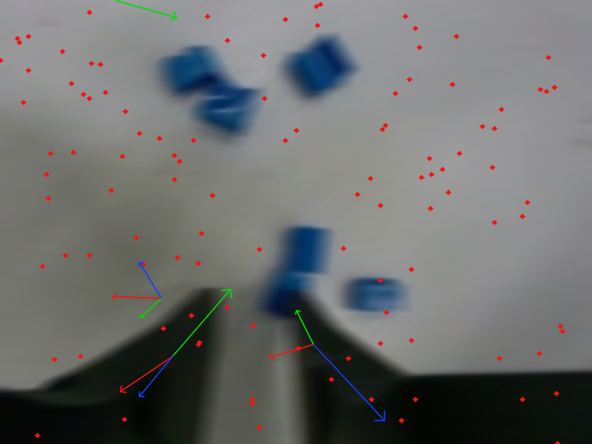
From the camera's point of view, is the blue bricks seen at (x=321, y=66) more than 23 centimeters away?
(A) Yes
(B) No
B
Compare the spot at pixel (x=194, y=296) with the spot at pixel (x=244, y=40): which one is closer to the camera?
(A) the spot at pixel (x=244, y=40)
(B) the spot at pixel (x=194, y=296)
B
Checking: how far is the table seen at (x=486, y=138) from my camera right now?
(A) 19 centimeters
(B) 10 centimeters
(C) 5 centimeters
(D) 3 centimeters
A
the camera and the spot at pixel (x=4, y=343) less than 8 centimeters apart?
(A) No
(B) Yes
A
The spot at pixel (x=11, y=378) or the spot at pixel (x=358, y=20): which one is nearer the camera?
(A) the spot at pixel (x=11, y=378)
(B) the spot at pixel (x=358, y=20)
A
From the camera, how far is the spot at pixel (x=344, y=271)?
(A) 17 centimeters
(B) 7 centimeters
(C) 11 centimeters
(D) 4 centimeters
A
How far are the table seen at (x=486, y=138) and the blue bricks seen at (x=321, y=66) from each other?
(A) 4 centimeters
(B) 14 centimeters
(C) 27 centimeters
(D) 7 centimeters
D
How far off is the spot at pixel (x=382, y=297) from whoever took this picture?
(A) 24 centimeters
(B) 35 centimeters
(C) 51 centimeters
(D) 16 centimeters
D
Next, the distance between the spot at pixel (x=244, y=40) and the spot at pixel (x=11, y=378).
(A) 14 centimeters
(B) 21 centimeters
A
